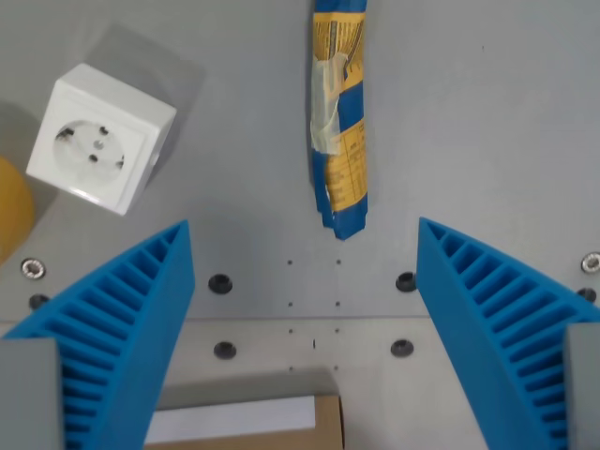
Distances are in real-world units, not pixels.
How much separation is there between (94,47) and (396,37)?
18.5cm

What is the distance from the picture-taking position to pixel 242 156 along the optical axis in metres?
0.38

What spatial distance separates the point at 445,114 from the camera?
0.37 metres

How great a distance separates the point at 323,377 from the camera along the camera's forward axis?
46.0 centimetres

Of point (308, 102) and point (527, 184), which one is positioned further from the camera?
point (527, 184)

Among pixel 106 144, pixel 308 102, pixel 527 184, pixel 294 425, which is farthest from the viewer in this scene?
pixel 294 425

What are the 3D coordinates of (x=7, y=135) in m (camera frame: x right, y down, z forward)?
(-0.193, -0.063, 0.374)

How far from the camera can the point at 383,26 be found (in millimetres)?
347

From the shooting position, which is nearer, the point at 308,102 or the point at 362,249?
the point at 308,102

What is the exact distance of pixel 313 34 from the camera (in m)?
0.33

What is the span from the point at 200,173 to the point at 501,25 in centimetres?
21.2

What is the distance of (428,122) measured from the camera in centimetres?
37.2

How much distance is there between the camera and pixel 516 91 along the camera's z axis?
1.195 ft

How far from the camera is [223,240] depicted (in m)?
0.41

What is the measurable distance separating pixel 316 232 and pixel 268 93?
0.10 meters

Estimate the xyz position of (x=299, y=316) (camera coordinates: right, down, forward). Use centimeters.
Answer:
(-0.3, 6.6, 43.4)

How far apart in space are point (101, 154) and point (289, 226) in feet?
0.44

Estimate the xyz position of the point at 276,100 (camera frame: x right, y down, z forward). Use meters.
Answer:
(-0.017, -0.084, 0.365)

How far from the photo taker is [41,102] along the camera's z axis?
0.36 meters

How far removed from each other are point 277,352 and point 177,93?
21.1 centimetres

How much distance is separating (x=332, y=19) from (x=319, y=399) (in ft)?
0.95

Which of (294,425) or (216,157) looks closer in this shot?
(216,157)

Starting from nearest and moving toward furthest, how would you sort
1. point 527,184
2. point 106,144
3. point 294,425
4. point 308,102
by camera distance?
1. point 106,144
2. point 308,102
3. point 527,184
4. point 294,425
